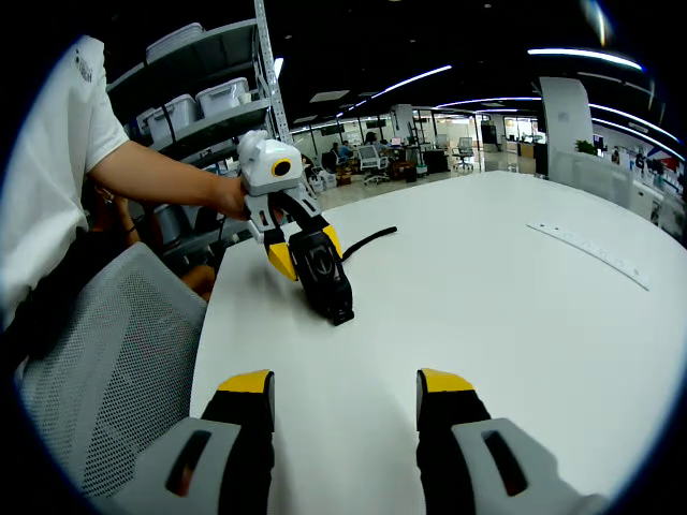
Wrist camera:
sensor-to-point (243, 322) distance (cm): 27
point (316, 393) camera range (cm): 17
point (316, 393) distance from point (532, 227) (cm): 44
